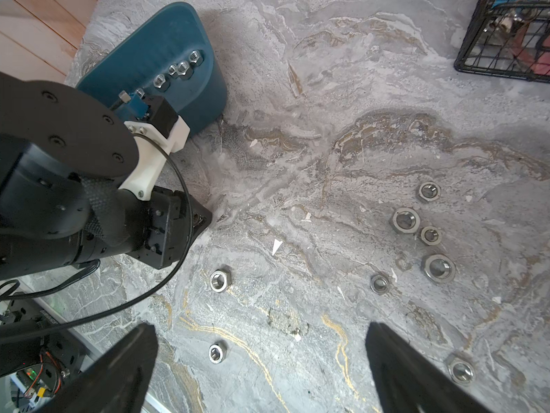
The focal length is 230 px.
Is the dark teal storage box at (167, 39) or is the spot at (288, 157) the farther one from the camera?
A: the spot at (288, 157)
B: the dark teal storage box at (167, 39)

B: the dark teal storage box at (167, 39)

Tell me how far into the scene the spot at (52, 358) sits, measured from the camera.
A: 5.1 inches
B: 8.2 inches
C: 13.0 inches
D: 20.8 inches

C: 13.0 inches

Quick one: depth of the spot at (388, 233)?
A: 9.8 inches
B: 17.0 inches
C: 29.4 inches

A: 9.8 inches

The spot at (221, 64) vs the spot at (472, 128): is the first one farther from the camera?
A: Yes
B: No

A: Yes

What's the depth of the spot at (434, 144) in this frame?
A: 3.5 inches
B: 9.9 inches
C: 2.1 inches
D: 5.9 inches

B: 9.9 inches

